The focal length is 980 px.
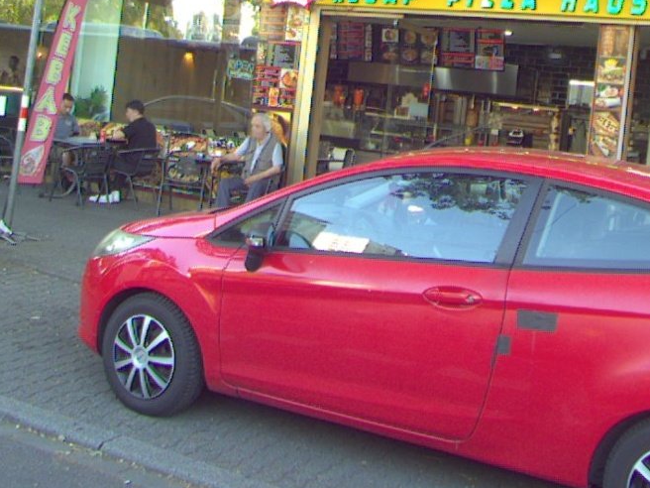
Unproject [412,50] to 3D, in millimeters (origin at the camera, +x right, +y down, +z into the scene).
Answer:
(1353, -2871, 14804)

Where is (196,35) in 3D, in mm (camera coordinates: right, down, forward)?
(-1616, -2530, 12127)

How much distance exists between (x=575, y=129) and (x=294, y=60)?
7.85m

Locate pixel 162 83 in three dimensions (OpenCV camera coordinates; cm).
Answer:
(-231, -221, 1381)

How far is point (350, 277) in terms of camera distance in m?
4.32

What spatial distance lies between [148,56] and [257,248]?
9.74 meters

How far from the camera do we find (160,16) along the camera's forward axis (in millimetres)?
13468

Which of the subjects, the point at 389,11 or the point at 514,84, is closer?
the point at 389,11

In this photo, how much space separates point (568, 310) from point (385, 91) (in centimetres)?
1353

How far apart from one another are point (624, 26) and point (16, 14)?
15.4m

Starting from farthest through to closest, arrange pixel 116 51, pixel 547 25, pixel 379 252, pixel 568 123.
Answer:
1. pixel 568 123
2. pixel 116 51
3. pixel 547 25
4. pixel 379 252

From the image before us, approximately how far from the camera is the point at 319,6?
35.8 feet

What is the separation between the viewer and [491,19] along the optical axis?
1002cm

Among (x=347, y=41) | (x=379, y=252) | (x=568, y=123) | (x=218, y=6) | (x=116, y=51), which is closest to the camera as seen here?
(x=379, y=252)

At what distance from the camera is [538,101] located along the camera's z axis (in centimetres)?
1577

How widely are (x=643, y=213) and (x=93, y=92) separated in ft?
34.2

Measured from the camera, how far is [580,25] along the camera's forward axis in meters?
9.70

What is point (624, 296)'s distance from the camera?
3.85m

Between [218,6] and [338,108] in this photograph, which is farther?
[338,108]

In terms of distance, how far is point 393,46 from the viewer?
14.1 m

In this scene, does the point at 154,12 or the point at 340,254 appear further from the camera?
the point at 154,12

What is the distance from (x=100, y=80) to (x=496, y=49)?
5460 millimetres

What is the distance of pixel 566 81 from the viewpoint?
51.0 ft
